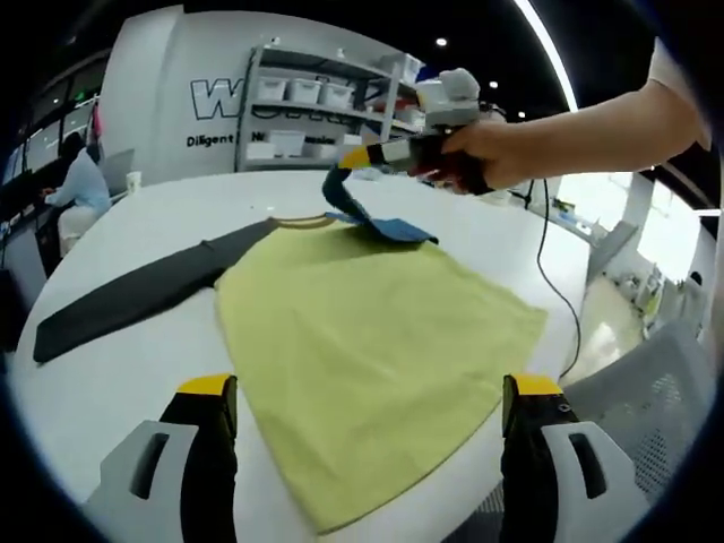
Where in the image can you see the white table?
(102, 396)

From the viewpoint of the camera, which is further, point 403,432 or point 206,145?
point 206,145

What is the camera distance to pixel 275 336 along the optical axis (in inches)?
7.52

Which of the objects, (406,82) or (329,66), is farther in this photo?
(406,82)

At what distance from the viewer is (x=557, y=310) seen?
303mm

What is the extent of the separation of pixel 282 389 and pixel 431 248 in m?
0.326

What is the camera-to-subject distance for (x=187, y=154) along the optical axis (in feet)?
5.675

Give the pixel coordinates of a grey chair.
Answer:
(679, 419)

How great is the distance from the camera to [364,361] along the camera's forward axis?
0.187 meters

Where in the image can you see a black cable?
(556, 290)

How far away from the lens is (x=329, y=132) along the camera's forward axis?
2.591 meters

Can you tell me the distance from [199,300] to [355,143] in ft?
8.315

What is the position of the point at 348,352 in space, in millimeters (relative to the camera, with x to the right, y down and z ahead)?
(-15, 68, 193)

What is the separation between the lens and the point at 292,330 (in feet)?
0.661

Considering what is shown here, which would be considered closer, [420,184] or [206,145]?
[420,184]

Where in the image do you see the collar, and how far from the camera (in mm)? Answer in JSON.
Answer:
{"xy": [300, 222], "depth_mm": 432}

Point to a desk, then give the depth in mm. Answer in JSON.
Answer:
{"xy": [167, 243], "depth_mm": 288}

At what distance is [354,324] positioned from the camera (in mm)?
224

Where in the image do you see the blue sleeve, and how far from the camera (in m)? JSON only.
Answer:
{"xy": [385, 224], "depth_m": 0.485}

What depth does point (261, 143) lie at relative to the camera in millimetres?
1755

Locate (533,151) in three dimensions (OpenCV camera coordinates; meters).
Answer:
(0.176, -0.127, 0.185)

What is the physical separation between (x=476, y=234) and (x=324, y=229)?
38.9cm

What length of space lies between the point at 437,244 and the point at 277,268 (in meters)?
0.295
